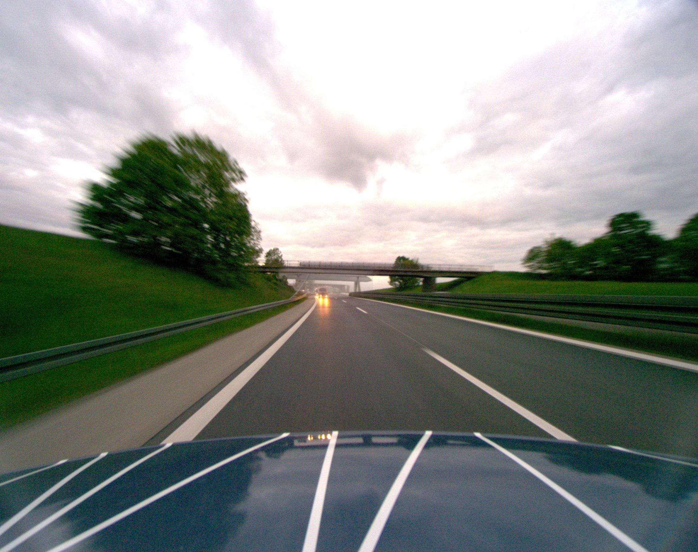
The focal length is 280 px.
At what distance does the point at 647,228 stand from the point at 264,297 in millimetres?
66505

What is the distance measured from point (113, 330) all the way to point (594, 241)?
7201cm

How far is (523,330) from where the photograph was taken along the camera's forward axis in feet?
35.0

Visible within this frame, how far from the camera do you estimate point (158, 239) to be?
908 inches

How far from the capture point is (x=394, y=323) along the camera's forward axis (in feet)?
43.1

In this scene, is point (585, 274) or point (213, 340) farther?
point (585, 274)

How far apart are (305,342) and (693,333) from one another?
8.86 meters

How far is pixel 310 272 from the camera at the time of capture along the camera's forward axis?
198 ft

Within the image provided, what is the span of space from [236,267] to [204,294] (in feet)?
28.2

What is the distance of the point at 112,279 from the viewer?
43.6 feet

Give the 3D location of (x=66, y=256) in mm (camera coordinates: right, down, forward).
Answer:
(-13817, -942, 12916)

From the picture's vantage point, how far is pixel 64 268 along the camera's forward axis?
37.4 ft

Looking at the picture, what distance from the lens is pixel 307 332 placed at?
11156mm

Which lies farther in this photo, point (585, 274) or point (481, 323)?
point (585, 274)

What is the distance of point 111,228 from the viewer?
827 inches

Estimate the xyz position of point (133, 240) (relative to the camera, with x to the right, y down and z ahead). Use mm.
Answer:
(-18321, -2988, 22817)

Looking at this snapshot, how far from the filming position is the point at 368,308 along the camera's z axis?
24075 millimetres

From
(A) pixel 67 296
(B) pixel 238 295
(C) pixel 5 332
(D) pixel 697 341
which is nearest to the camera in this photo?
(D) pixel 697 341

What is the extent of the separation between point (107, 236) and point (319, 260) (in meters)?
39.7

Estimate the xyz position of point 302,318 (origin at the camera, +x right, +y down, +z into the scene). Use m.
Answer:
(-2.87, 2.61, 16.69)

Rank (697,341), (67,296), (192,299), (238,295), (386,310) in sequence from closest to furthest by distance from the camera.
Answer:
(697,341) < (67,296) < (192,299) < (386,310) < (238,295)

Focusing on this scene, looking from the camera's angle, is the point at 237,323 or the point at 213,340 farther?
the point at 237,323

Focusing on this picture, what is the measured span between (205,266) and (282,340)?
1806 cm
